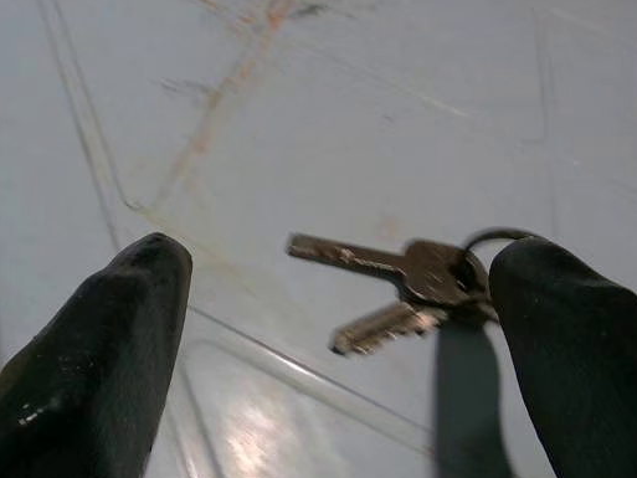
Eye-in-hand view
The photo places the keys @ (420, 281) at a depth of 5in.
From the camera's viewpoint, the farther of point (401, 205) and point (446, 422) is point (401, 205).
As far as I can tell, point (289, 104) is 6in from the camera.
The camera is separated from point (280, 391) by 4in.
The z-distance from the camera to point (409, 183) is 6in.
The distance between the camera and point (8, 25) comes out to 6in.
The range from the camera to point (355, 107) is 7in.
